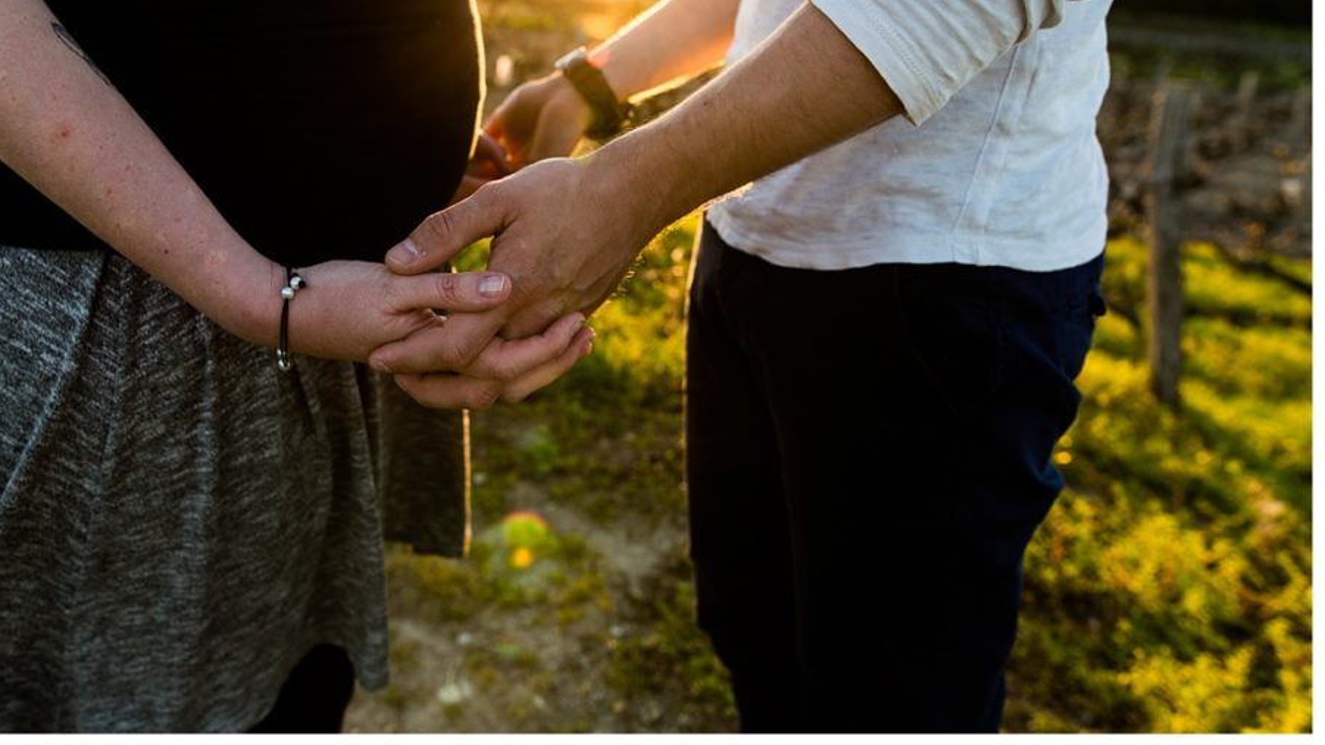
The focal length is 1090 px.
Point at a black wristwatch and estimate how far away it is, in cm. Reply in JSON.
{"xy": [594, 94], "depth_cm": 81.6}
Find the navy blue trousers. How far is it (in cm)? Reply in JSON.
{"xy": [872, 481], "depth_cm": 67.3}
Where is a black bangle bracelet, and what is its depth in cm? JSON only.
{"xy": [284, 315], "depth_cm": 54.6}
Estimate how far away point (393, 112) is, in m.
0.62
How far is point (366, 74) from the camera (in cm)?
60.3
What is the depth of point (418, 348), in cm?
55.4
